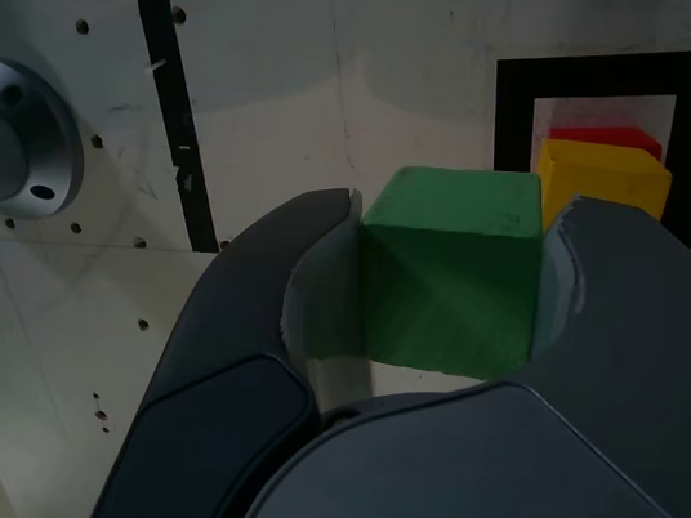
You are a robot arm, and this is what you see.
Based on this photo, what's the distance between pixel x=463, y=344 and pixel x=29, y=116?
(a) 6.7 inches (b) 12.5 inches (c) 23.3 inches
b
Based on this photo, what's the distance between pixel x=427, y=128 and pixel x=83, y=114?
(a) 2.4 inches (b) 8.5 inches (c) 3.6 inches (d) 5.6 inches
b
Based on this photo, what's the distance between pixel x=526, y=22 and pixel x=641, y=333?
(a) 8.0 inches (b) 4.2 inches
a
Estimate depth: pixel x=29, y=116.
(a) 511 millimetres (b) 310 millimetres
b
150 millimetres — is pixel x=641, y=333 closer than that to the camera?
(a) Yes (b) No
a
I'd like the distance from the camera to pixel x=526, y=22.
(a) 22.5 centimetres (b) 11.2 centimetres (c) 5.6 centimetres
a
